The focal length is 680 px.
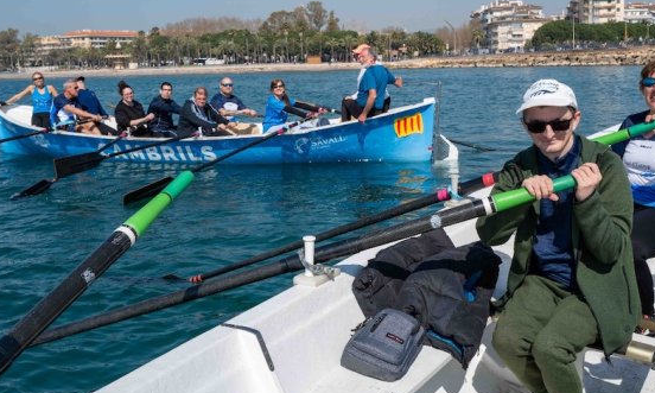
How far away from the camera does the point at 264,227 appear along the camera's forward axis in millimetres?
10877

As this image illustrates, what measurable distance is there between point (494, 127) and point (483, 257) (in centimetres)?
2113

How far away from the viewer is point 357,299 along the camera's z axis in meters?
3.93

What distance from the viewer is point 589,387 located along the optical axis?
148 inches

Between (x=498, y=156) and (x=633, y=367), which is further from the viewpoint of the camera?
(x=498, y=156)

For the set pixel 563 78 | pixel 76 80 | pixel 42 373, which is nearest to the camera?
pixel 42 373

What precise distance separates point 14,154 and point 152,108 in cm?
590

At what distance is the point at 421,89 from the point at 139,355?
44.5 meters

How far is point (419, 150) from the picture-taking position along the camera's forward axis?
15532 millimetres

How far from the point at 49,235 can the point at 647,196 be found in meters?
9.23

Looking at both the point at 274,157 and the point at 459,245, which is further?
the point at 274,157

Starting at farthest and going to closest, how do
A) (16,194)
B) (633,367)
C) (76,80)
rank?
(76,80), (16,194), (633,367)

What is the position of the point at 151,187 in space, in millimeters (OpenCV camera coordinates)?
(-2480, -138, 9728)

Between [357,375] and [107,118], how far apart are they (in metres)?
15.8

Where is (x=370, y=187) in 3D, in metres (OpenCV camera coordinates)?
(0.89, -0.20, 13.79)

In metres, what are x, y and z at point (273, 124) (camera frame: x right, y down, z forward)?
(-1.26, -1.70, 15.97)

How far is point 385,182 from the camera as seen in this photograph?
14.1 m

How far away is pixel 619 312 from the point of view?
115 inches

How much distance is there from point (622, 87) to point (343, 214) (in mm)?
41029

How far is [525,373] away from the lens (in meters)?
3.07

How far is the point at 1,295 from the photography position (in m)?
8.13

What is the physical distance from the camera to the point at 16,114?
69.2 ft

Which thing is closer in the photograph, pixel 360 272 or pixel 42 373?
pixel 360 272
